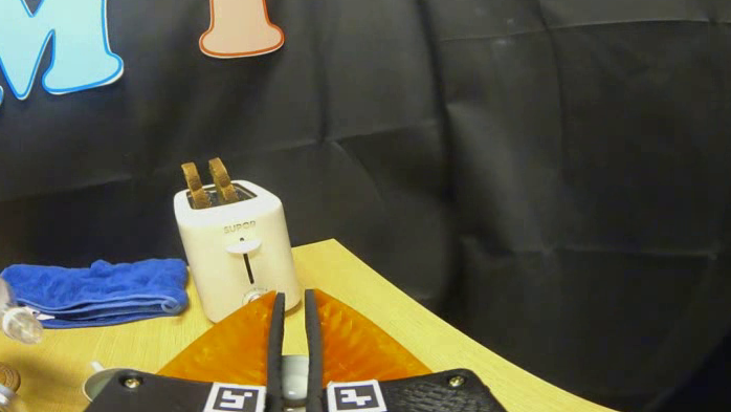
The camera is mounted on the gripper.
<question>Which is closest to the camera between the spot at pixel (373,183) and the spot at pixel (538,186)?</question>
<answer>It looks like the spot at pixel (538,186) is nearer.</answer>
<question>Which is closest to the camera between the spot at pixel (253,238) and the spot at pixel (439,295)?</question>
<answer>It looks like the spot at pixel (253,238) is nearer.</answer>
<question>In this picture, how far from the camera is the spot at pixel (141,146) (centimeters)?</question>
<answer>Looks like 43.3 centimetres.</answer>
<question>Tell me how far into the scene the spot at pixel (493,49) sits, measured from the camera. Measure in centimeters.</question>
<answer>44.6 centimetres.</answer>
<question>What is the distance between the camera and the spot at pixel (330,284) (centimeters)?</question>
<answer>Its depth is about 46.2 centimetres.</answer>
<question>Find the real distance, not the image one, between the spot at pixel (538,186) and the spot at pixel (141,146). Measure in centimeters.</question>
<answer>Roughly 61.5 centimetres in a straight line.</answer>
